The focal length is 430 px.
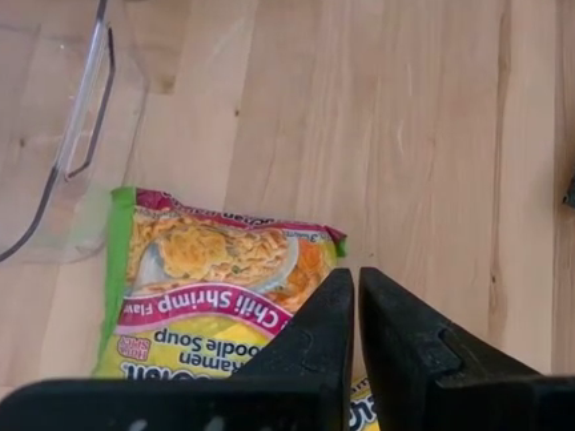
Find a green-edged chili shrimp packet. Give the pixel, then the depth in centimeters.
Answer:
(212,287), 24.5 centimeters

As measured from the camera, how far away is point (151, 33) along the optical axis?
30.2 cm

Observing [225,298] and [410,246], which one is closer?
[225,298]

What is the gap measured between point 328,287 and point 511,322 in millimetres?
248

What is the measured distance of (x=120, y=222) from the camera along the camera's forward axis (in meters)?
0.260

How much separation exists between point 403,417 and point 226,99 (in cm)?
26.2

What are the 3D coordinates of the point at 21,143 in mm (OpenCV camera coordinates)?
(-168, -46, 285)

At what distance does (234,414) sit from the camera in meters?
0.036

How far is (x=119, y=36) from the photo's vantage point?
11.86 inches

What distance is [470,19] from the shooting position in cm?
31.8

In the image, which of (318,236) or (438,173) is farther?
(438,173)

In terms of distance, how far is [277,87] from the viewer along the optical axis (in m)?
0.300

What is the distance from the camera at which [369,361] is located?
0.302 feet

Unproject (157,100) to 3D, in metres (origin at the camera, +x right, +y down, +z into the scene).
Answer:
(-0.086, -0.077, 0.294)

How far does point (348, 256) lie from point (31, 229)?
0.645ft

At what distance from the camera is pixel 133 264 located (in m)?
0.253

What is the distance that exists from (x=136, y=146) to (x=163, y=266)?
3.49 inches
